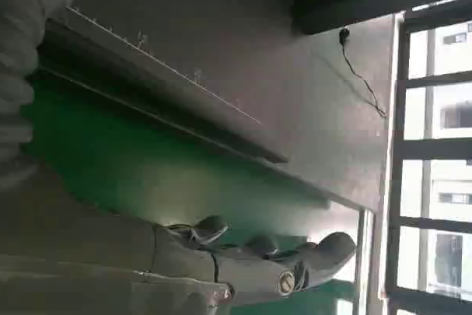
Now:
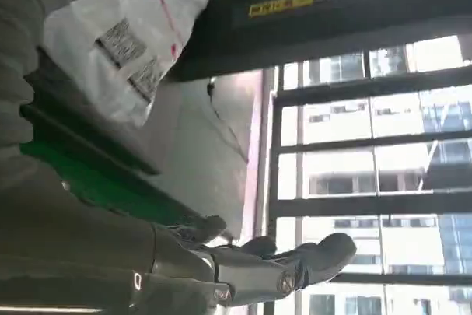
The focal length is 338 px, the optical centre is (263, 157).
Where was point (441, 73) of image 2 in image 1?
out of view
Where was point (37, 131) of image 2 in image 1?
[145, 126]
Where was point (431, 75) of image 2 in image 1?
out of view
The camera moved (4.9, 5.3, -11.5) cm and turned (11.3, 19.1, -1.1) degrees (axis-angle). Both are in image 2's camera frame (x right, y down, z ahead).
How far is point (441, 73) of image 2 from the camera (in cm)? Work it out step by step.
Same point in image 1: out of view, so can't triangulate
Depth by eye ≈ 305.3 cm
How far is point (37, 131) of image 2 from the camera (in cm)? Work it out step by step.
Same point in image 1: (145, 126)
Lens distortion: small
With the camera's turn undone = (145, 126) rotated by (-11.3, -19.1, 1.1) degrees = (-5, 190)
Shift in y = 190 − 131 = 59 px
Pixels from centre = 190 − 157 = 33 px
Depth = (focal length × move down − pixels from centre × move ahead) / shift = (338 × 5.3 − 33 × (-11.5)) / 59 = (1791.4 − (-379.5)) / 59 = 2170.9 / 59 = 36.8 cm
